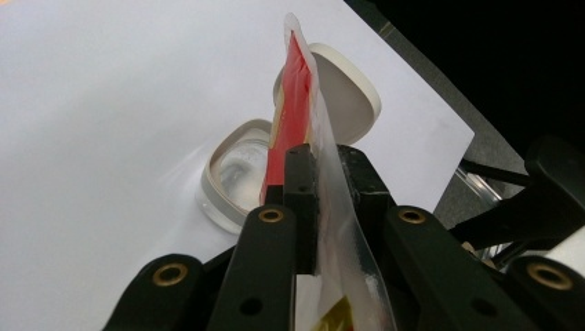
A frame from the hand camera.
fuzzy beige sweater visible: no
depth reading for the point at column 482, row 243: 0.520 m
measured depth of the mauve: not in frame
